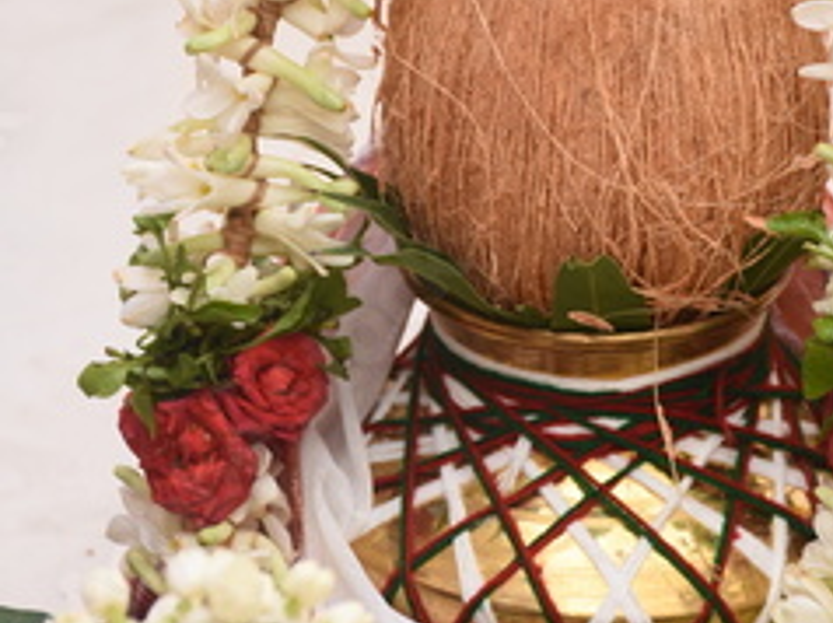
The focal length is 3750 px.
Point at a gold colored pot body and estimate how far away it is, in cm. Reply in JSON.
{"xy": [586, 519], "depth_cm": 86.3}
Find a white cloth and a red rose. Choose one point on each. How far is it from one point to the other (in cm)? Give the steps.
White cloth: at (351, 512), depth: about 87.9 cm
Red rose: at (194, 456), depth: about 86.7 cm
Difference in the image plane: about 3.8 cm
Depth difference = 87.9 - 86.7 = 1.2 cm
Distance = sqrt(difference in the image plane^2 + depth difference^2) = sqrt(3.8^2 + 1.2^2) = 4.0 cm
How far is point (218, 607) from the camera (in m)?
0.719
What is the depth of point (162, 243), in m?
0.873
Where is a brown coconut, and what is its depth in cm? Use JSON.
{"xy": [596, 50], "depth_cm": 84.3}
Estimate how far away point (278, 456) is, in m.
0.886
